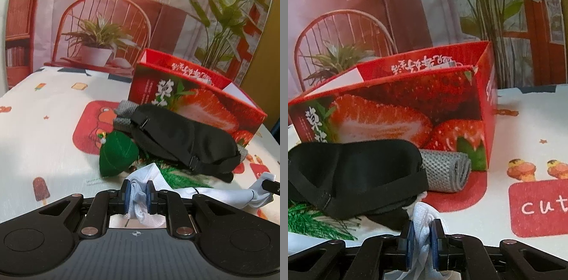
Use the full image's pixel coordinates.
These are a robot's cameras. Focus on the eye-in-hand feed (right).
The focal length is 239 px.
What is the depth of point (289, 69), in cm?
76.3
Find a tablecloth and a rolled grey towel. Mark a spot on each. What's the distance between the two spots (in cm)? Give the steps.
Tablecloth: at (554, 204), depth: about 21.4 cm
Rolled grey towel: at (449, 172), depth: about 24.6 cm
Difference across the image: about 11.2 cm
Depth difference = 24.6 - 21.4 = 3.2 cm
Distance = sqrt(difference across the image^2 + depth difference^2) = sqrt(11.2^2 + 3.2^2) = 11.6 cm
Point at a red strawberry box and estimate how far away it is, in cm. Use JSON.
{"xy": [401, 112], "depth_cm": 27.3}
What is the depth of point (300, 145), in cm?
32.2
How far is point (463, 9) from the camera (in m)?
0.55
